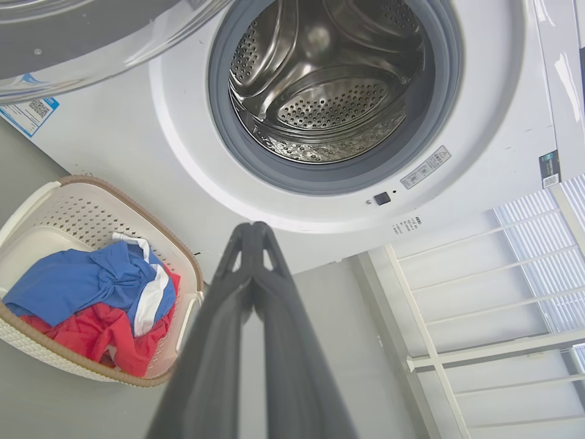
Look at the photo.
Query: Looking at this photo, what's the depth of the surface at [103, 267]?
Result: 45.0 centimetres, roughly.
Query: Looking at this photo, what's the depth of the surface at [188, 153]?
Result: 49.4 centimetres, roughly.
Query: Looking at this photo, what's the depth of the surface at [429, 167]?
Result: 49.7 centimetres, roughly.
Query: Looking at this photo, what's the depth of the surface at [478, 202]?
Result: 51.7 centimetres, roughly.
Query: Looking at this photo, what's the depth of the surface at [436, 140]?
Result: 46.6 centimetres, roughly.
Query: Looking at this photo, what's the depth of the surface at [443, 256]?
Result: 190.0 centimetres, roughly.
